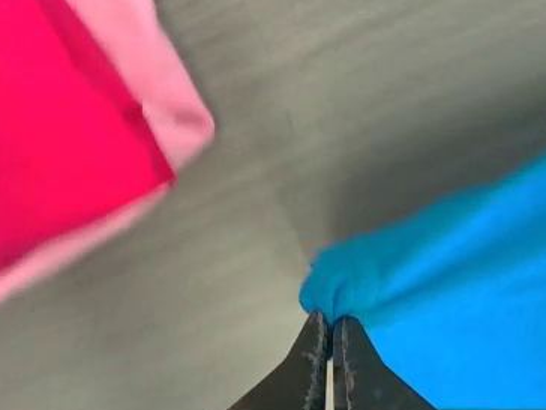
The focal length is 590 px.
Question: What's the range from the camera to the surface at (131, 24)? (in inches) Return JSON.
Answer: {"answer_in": 11}

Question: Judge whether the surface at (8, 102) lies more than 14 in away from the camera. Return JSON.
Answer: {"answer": false}

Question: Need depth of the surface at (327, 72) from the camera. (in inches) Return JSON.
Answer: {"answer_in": 11}

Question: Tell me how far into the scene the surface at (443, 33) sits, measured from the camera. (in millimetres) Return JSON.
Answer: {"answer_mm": 275}

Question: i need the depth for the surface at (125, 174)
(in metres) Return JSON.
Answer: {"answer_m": 0.23}

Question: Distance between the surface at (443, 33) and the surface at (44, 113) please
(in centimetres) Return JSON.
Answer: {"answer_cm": 18}

